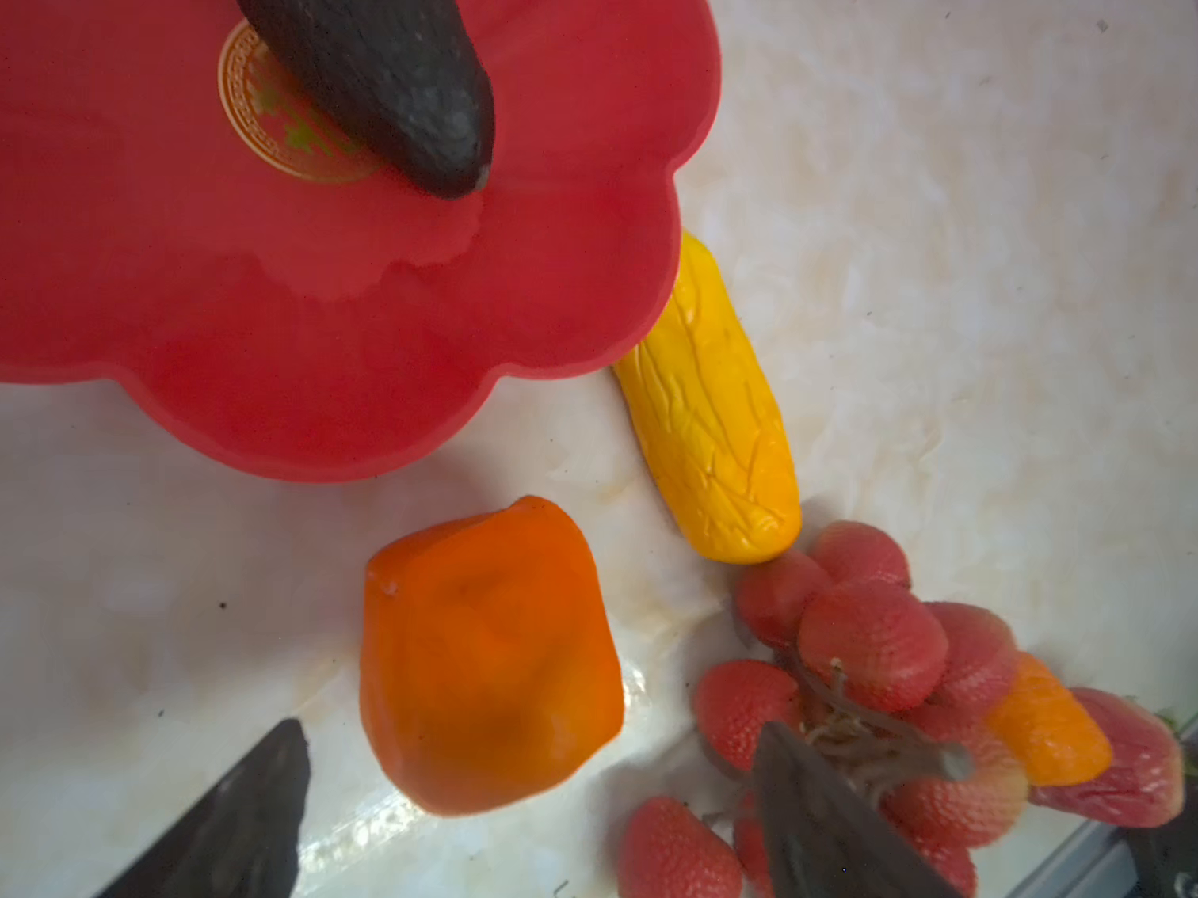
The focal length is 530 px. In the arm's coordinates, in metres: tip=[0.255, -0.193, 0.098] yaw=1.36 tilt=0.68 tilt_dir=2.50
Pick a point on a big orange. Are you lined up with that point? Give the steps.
Big orange: pixel (484, 656)
Going straight down, the gripper lands at: (488, 714)
Gap right in the image ≈ -0.001 m
Gap up in the image ≈ 0.011 m
Image right, in the arm's axes = (cos(yaw), sin(yaw)) = (cos(1.36), sin(1.36)) = (0.209, 0.978)
Image up, in the arm's axes = (-sin(yaw), cos(yaw)) = (-0.978, 0.209)
Move = gap right × image right + gap up × image up = -0.001 × (0.209, 0.978) + 0.011 × (-0.978, 0.209) = (-0.011, 0.001) m
New position = tip + move = (0.255, -0.193) + (-0.011, 0.001) = (0.244, -0.192) m
Length of the move = √((-0.011)² + 0.001²) = 0.011 m
Lined up (within 0.02 m)? 0.011 < 0.02, so yes
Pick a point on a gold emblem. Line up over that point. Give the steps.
Gold emblem: pixel (286, 130)
Going straight down, the gripper lands at: (488, 714)
Gap right in the image ≈ -0.054 m
Gap up in the image ≈ 0.161 m
Image right, in the arm's axes = (cos(yaw), sin(yaw)) = (cos(1.36), sin(1.36)) = (0.209, 0.978)
Image up, in the arm's axes = (-sin(yaw), cos(yaw)) = (-0.978, 0.209)
Move = gap right × image right + gap up × image up = -0.054 × (0.209, 0.978) + 0.161 × (-0.978, 0.209) = (-0.169, -0.019) m
New position = tip + move = (0.255, -0.193) + (-0.169, -0.019) = (0.086, -0.212) m
Length of the move = √((-0.169)² + (-0.019)²) = 0.170 m
Already lined up (within 0.02 m)? 0.170 ≥ 0.02, so no
